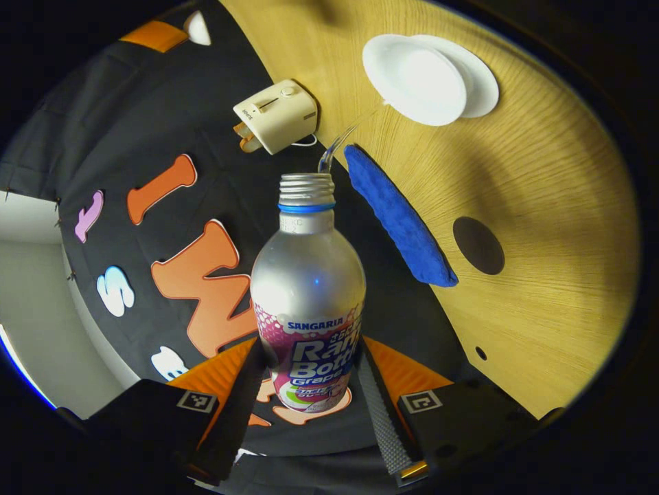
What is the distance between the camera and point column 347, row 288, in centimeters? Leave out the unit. 9.2
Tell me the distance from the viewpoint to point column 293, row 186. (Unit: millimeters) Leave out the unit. 88
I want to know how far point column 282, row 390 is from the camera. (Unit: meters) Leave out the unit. 0.111
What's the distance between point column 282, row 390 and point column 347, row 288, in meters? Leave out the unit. 0.094
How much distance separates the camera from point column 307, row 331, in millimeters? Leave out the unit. 88
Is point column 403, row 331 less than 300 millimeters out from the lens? no
